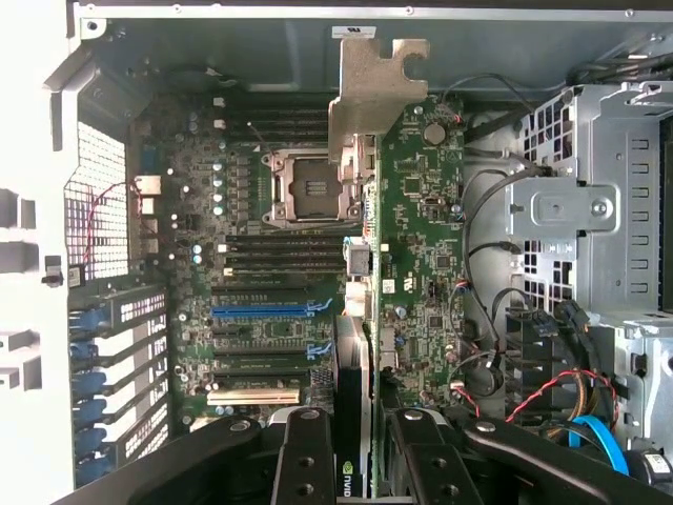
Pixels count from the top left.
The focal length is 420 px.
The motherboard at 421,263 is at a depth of 15.8 inches.
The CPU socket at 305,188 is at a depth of 15.5 inches.
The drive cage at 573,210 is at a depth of 12.6 inches.
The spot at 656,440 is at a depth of 12.1 inches.
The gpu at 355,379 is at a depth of 5.0 inches.
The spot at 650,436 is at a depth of 12.2 inches.
